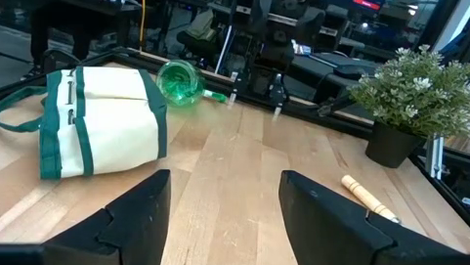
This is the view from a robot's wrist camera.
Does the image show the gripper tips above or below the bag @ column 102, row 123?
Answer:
The gripper tips appear below the bag @ column 102, row 123 in the image.
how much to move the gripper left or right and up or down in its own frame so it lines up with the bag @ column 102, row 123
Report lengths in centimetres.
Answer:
Go 11.5 centimetres to the left and 6.0 centimetres down.
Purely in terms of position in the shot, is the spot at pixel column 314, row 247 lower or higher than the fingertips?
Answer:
In the shot, the spot at pixel column 314, row 247 appears lower than the fingertips.
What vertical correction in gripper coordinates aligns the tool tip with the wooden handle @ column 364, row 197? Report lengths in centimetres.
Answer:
It's 19.9 centimetres down in the gripper's frame.
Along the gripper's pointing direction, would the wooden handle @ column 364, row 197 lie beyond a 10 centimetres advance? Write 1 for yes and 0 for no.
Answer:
1
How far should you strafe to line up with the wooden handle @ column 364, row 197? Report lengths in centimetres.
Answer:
My estimate is 23.9 centimetres to the right.
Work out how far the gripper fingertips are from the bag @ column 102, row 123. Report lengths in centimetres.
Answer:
About 27.0 centimetres.
